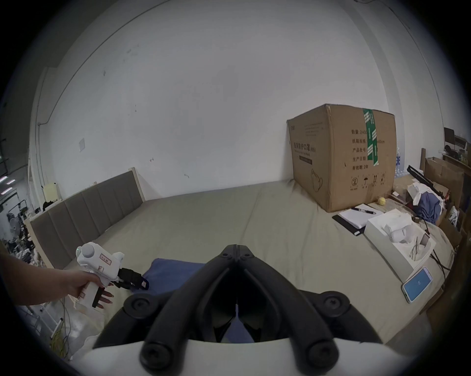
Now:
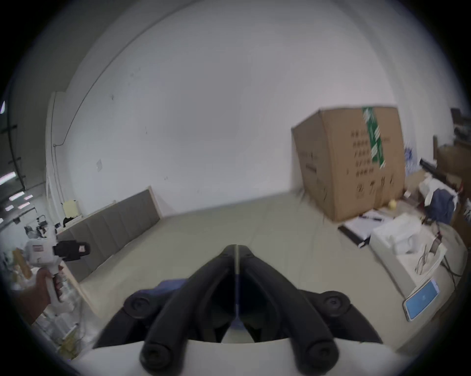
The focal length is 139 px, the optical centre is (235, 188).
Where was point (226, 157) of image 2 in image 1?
[218, 141]
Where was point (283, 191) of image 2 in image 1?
[273, 180]
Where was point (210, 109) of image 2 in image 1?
[207, 91]
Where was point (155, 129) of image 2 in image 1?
[146, 107]
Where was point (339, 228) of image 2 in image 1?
[333, 217]
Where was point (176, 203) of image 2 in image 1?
[161, 187]
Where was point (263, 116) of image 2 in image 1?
[260, 104]
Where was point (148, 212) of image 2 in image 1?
[131, 195]
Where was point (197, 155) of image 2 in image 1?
[188, 136]
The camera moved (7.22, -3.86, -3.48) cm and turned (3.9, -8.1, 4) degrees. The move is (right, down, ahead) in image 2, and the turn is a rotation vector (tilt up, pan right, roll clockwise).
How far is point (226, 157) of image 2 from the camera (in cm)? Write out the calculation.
In image 1: (218, 141)
Lens distortion: small
With the camera's turn undone = (218, 141) rotated by (-3.9, 8.1, -4) degrees = (235, 152)
Disparity in x = 235 - 226 = 9 px, too small to triangulate
Estimated depth ~ 116.0 cm
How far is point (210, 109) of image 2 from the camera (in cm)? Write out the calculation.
In image 1: (207, 91)
Lens distortion: too large to triangulate
Estimated depth ~ 106.1 cm
